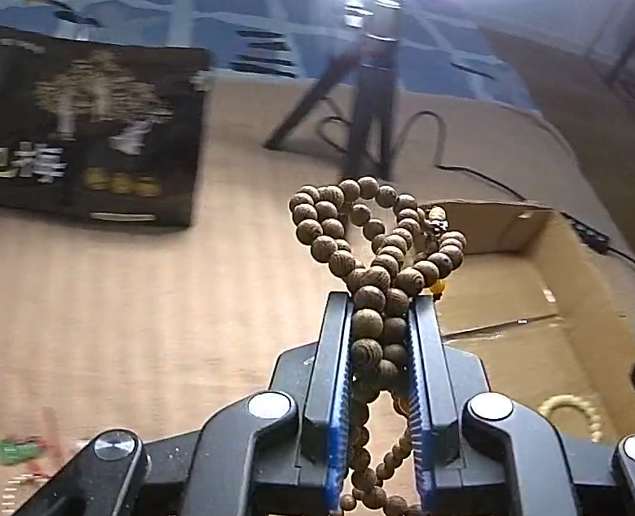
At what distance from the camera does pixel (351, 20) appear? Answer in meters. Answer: The camera sees pixel (351, 20) at a depth of 0.329 m.
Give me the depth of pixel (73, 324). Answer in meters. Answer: The estimated depth of pixel (73, 324) from the camera is 0.318 m.
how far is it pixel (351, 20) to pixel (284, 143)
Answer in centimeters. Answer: A string stretched from pixel (351, 20) to pixel (284, 143) would measure 17.7 cm.
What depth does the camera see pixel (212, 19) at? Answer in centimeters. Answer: Looking through the camera, pixel (212, 19) is about 63.3 cm away.
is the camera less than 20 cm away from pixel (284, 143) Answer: nope
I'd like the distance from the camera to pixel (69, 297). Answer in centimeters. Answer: From where the picture was taken, pixel (69, 297) is about 33.0 cm away.
